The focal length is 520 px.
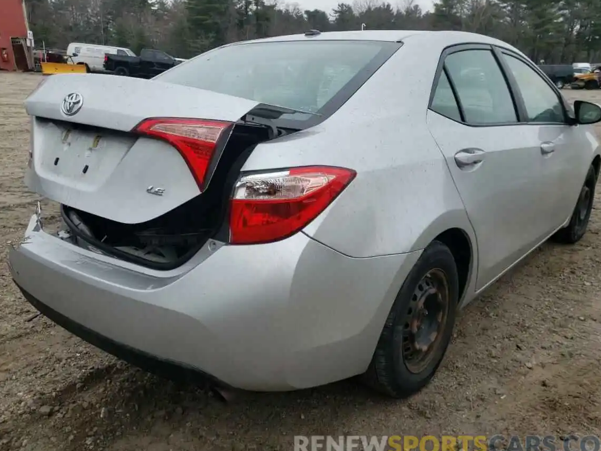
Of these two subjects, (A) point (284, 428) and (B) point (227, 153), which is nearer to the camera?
(B) point (227, 153)

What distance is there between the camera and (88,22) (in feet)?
220

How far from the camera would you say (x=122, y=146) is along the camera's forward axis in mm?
1815

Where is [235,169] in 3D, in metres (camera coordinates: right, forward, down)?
(-0.21, 1.71, -0.18)

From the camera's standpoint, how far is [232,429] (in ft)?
7.07

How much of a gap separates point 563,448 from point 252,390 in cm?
129

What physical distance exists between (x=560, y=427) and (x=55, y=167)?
2.33m

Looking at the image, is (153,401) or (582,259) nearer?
(153,401)

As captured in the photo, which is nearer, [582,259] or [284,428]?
[284,428]

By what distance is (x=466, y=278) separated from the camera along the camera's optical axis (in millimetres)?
2529

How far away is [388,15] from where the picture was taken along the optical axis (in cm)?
5883

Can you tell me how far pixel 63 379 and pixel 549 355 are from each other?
8.03 feet

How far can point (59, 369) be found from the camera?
8.31 ft

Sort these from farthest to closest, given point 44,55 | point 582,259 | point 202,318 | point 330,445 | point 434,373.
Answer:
1. point 44,55
2. point 582,259
3. point 434,373
4. point 330,445
5. point 202,318

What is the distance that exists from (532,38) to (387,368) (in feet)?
181

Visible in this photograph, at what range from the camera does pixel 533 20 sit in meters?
49.1

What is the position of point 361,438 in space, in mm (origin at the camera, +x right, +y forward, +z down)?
(248, 2118, 868)

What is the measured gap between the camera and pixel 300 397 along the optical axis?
2351 millimetres

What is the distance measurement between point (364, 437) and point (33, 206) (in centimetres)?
413

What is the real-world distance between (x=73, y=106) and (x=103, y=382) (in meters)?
1.28

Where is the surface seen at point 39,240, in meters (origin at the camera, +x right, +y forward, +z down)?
(-1.07, 2.14, 0.06)

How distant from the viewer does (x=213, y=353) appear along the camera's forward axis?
167 centimetres

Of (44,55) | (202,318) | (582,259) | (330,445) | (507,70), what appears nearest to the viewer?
(202,318)
